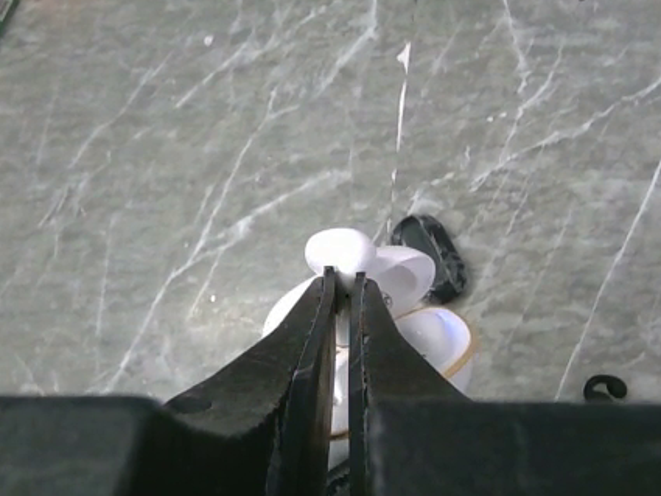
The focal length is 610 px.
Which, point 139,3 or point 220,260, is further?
point 139,3

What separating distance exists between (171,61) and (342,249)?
446 mm

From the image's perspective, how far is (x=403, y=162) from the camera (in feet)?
1.518

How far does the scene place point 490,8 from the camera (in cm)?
48.7

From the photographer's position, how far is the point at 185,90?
0.527 metres

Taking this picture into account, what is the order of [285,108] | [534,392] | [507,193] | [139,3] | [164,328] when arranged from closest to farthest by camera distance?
[534,392]
[507,193]
[164,328]
[285,108]
[139,3]

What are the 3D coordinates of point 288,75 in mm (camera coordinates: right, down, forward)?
(-35, -145, 510)

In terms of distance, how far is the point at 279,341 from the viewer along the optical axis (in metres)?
0.105

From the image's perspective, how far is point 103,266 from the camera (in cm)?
49.3

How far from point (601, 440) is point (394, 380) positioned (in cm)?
5.6

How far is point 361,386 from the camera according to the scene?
3.43 inches

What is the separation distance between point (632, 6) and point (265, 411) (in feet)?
1.651

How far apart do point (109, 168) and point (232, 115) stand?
0.113m

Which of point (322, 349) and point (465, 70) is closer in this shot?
point (322, 349)

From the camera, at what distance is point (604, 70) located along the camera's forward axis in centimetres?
44.9

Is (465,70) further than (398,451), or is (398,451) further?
(465,70)

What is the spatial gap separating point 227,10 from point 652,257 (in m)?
0.407

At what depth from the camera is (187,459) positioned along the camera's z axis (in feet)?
0.139

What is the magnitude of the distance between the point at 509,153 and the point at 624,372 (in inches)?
6.76

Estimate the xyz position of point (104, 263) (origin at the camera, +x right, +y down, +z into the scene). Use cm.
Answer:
(-17.7, 1.2, 49.4)

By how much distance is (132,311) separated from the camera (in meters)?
0.475

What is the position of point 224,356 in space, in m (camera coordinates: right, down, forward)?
(-0.075, 0.078, 0.449)

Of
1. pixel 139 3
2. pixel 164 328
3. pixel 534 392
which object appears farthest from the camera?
pixel 139 3
